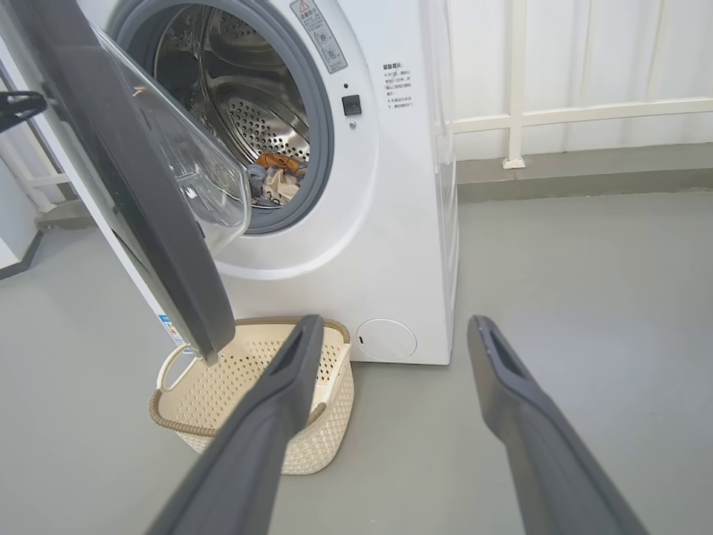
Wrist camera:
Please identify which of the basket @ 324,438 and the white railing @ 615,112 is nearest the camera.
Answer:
The basket, by the look of it.
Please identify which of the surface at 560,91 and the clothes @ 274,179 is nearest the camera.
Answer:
The clothes @ 274,179, by the look of it.
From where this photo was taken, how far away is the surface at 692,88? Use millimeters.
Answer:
The depth is 944 millimeters.
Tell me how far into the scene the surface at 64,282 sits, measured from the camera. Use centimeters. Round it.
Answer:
Approximately 130 centimeters.
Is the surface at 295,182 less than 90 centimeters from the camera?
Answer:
Yep.
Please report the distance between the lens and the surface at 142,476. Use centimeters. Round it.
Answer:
57 centimeters or so.
